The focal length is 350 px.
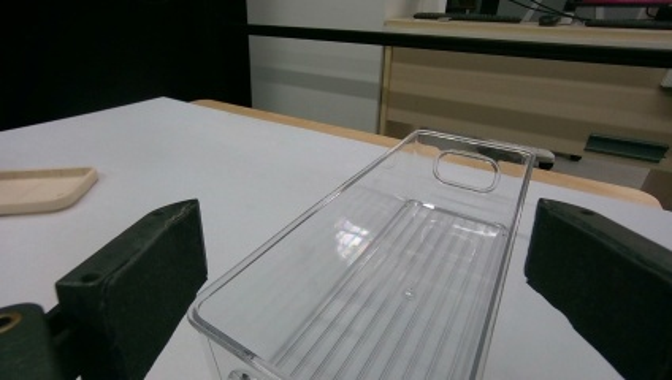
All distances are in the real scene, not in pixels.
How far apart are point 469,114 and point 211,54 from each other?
3.829ft

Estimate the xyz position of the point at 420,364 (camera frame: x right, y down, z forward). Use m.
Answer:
(0.047, 0.095, 0.185)

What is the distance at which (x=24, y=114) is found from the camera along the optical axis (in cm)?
104.4

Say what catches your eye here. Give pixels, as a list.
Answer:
- clear plastic tray (397, 262)

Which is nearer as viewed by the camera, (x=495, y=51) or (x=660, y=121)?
(x=495, y=51)

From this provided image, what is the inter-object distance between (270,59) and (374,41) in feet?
2.624

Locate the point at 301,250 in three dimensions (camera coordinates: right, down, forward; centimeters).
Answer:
(-1.9, 3.5, 19.9)

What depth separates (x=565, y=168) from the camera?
6.026 ft

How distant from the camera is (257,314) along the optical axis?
18.1 centimetres

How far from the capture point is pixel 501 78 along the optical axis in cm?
126.8

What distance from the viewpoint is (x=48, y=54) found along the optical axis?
1079 millimetres

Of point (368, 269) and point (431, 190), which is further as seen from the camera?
point (431, 190)

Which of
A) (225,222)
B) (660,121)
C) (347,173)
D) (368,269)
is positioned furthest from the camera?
(660,121)

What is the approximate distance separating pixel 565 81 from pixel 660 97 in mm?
259

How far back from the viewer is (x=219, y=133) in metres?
0.506

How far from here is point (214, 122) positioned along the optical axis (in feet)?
1.823

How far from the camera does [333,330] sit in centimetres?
20.4

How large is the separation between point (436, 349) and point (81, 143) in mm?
507
